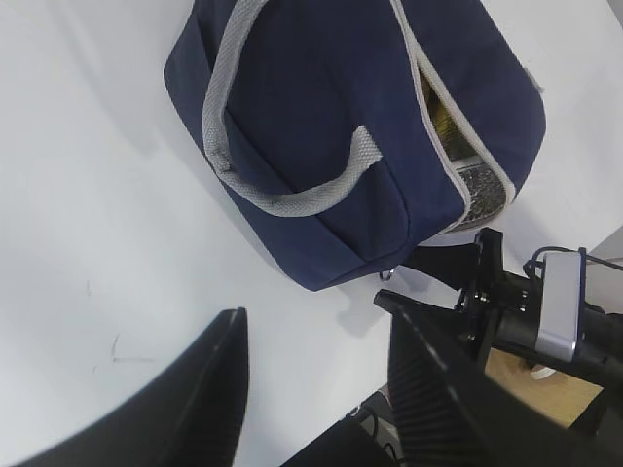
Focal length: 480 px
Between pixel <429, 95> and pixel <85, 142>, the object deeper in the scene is pixel <85, 142>.
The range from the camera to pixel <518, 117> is 13.0 in.
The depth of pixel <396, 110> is 10.3 in.
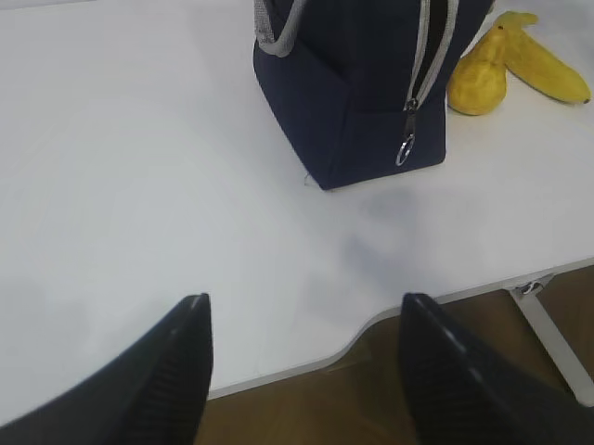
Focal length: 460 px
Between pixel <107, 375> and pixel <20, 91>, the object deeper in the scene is pixel <20, 91>.
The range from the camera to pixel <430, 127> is 16.3 in.
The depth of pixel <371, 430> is 39.7 in.
